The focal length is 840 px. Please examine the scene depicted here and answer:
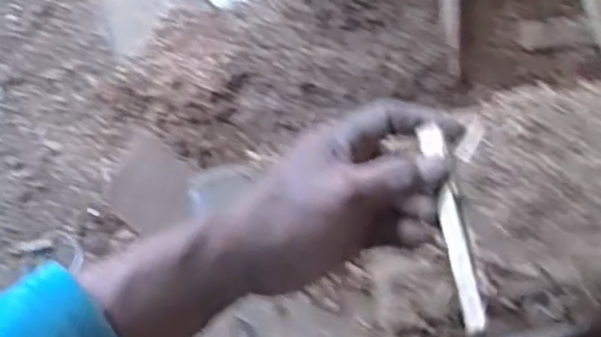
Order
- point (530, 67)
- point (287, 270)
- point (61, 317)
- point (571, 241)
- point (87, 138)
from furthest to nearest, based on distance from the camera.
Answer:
1. point (87, 138)
2. point (530, 67)
3. point (571, 241)
4. point (287, 270)
5. point (61, 317)

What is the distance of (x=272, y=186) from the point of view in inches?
17.90

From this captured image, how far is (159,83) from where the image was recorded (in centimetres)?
139.9

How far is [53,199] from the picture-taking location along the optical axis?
142.1 cm

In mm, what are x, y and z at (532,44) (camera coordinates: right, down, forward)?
(355, -191, 1275)

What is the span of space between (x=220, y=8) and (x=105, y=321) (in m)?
1.067

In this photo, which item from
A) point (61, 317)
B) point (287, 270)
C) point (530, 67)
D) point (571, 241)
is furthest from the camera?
point (530, 67)

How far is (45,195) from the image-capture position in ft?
4.685

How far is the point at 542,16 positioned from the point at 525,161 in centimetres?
61.5

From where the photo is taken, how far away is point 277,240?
0.444m

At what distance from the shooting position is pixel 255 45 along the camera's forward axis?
1354mm

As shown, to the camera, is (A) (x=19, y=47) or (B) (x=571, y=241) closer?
(B) (x=571, y=241)

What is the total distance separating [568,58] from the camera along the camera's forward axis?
126.6cm

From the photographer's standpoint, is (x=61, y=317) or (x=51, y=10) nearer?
(x=61, y=317)

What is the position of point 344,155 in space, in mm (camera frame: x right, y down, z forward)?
(25, -7, 482)

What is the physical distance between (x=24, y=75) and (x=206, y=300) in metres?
1.148

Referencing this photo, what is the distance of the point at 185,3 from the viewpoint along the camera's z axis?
4.765 ft

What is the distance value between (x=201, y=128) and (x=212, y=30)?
0.170m

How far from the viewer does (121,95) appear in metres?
1.453

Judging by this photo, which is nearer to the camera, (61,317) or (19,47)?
(61,317)

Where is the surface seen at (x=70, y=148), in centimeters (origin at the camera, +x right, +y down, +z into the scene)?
(-39.1, -3.4, 144.6)

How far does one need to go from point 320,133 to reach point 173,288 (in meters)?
0.127

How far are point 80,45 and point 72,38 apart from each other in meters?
0.022
